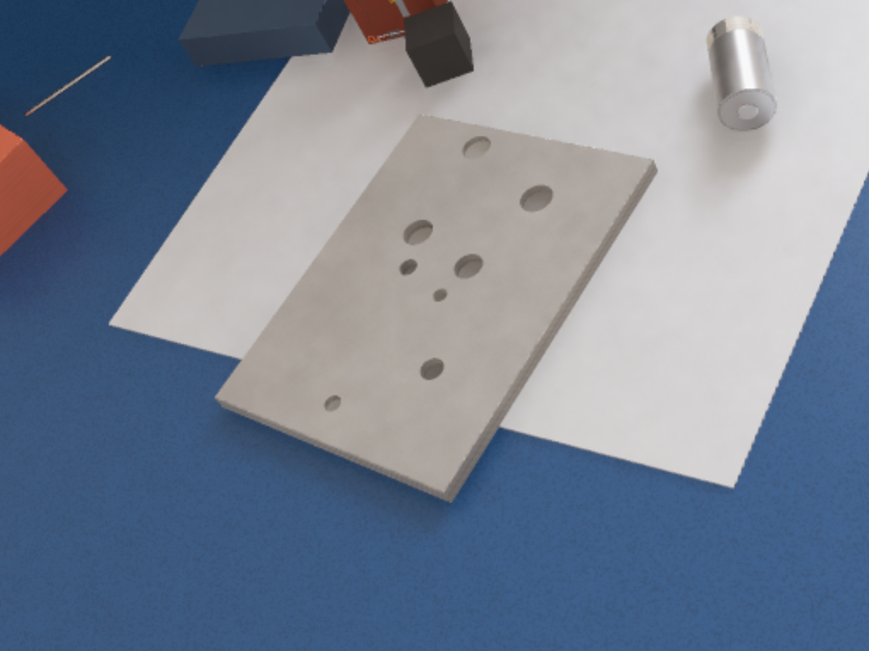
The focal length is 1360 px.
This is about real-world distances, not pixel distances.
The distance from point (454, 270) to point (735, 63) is 157 mm.
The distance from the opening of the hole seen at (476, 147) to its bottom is 4 mm.
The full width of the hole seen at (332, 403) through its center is 9 mm.
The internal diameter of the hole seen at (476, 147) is 15 mm.
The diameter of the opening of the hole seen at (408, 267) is 9 mm.
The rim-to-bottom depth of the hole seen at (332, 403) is 3 mm.
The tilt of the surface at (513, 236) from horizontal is 0°.
